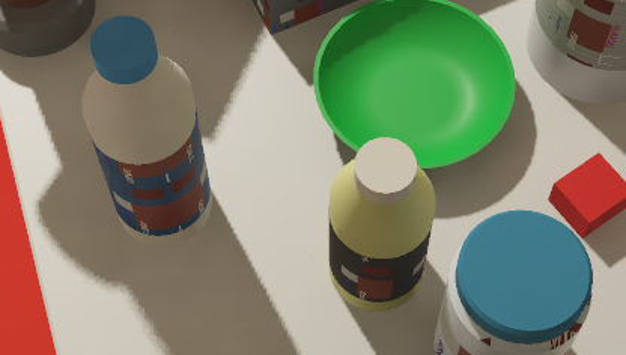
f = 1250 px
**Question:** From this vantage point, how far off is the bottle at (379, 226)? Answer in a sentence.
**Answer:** Looking through the camera, the bottle at (379, 226) is about 61.8 cm away.

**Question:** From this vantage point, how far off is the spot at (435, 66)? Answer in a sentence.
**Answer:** Looking through the camera, the spot at (435, 66) is about 77.2 cm away.

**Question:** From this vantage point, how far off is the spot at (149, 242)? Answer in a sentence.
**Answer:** Looking through the camera, the spot at (149, 242) is about 72.3 cm away.

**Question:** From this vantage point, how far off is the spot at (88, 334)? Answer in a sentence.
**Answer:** Looking through the camera, the spot at (88, 334) is about 70.2 cm away.

